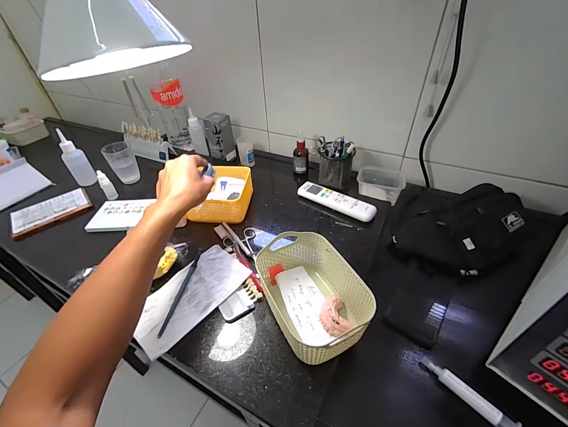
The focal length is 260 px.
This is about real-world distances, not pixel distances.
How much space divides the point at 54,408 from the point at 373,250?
0.463 m

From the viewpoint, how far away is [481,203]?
492 millimetres

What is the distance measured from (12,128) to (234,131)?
3.138 feet

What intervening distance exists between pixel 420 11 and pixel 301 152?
369 mm

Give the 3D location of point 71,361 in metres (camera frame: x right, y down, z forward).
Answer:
(-0.185, 0.128, 0.231)

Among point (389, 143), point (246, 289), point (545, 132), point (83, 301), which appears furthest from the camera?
point (389, 143)

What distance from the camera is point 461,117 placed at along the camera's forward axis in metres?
0.632

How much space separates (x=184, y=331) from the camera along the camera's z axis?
0.394 metres

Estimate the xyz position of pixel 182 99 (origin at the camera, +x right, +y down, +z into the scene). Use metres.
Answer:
(-0.303, -0.340, 0.791)

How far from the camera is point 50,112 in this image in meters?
1.325

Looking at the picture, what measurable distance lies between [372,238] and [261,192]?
285 mm

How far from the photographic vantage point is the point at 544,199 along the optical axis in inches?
24.27

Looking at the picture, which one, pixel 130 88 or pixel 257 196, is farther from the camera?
pixel 130 88

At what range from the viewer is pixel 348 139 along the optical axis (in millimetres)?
749

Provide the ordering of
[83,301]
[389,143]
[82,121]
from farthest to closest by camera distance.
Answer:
1. [82,121]
2. [389,143]
3. [83,301]

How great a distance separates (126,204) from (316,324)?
0.515 m

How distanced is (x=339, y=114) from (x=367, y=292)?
53.6 centimetres

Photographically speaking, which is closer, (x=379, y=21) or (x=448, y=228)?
(x=448, y=228)

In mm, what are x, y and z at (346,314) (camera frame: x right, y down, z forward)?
(95, 154, 403)

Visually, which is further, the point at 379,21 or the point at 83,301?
the point at 379,21

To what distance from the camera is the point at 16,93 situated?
1.189 m

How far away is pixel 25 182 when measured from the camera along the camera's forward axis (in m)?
0.785

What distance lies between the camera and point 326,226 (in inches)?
21.60
